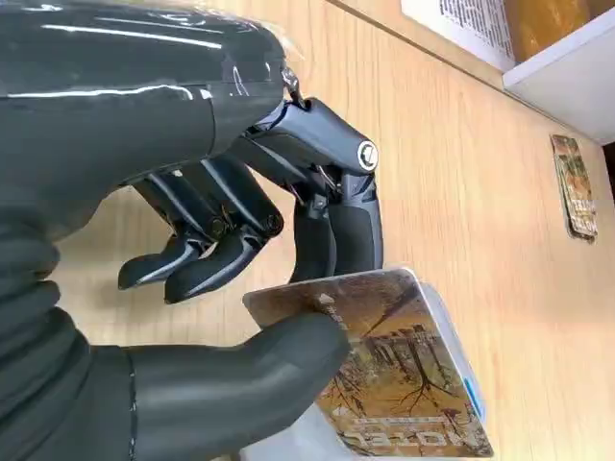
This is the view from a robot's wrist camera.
closer to camera (pixel (366, 127) vs pixel (110, 311)): pixel (110, 311)
closer to camera (pixel (222, 299) vs pixel (106, 329)): pixel (106, 329)
pixel (138, 245) camera distance: 17.9 centimeters
pixel (131, 329) distance from viewpoint: 16.9 centimeters
